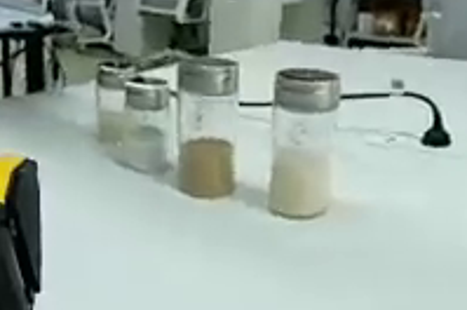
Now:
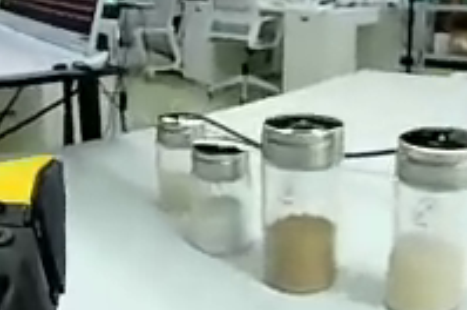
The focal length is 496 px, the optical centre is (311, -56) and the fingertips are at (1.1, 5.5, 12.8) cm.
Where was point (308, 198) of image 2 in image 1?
[211, 119]
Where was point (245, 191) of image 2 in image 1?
[165, 122]
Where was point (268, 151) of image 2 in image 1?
[183, 82]
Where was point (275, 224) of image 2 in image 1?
[188, 143]
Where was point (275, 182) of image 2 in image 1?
[188, 110]
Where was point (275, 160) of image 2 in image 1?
[186, 88]
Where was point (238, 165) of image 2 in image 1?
[160, 98]
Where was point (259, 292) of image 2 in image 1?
[175, 197]
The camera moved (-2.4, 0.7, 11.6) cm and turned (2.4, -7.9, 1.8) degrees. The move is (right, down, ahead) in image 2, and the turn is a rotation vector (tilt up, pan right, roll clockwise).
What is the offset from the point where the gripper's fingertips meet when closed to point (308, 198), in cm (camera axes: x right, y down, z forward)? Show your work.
Match in image 1: (211, 119)
Lens distortion: too large to triangulate
Depth ≈ 28.4 cm
Right of the camera ≈ -0.2 cm
Down from the camera ≈ 16.1 cm
From the fingertips = (right, down, depth) - fingertips = (-0.2, 16.1, 28.4) - (1.1, 5.5, 12.8) = (-1.3, 10.6, 15.6) cm
Between the fingers? no
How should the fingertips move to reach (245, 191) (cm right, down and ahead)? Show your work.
Match in image 1: (165, 122)
Lens distortion: too large to triangulate
Depth ≈ 34.1 cm
Right of the camera ≈ -5.0 cm
Down from the camera ≈ 18.8 cm
From the fingertips = (right, down, depth) - fingertips = (-5.0, 18.8, 34.1) - (1.1, 5.5, 12.8) = (-6.1, 13.3, 21.3) cm
Between the fingers? no
